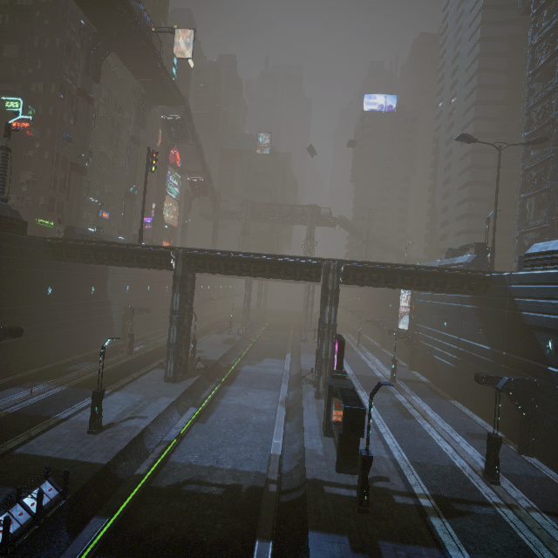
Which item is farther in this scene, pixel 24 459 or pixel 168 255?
pixel 168 255

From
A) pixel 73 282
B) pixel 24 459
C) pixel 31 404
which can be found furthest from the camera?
pixel 73 282

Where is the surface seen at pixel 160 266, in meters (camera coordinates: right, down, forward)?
(-10.67, -1.14, 25.19)

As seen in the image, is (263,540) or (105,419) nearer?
(263,540)

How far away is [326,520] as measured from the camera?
38.2 feet

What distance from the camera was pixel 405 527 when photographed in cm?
1166

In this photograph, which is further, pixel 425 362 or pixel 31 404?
pixel 425 362

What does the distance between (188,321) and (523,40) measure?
77937 mm

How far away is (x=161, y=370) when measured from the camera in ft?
91.8

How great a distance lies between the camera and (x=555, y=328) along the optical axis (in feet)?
55.6

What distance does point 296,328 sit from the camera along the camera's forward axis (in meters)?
67.9

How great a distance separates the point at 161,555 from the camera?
35.1 ft

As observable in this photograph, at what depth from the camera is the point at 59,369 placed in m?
26.2

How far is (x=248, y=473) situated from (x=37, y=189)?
139 ft

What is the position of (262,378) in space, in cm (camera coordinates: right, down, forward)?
(-181, 1120, 3131)

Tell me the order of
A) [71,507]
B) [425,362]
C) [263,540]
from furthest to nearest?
[425,362]
[71,507]
[263,540]

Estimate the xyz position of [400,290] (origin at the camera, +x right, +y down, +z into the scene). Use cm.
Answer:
(1879, 182, 4309)

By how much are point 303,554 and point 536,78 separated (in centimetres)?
5524

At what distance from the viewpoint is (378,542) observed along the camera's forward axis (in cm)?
1083

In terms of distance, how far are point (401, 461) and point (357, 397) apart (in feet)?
16.1

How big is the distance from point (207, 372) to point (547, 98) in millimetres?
51007

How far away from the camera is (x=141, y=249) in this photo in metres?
24.8

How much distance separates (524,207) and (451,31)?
55.4 m
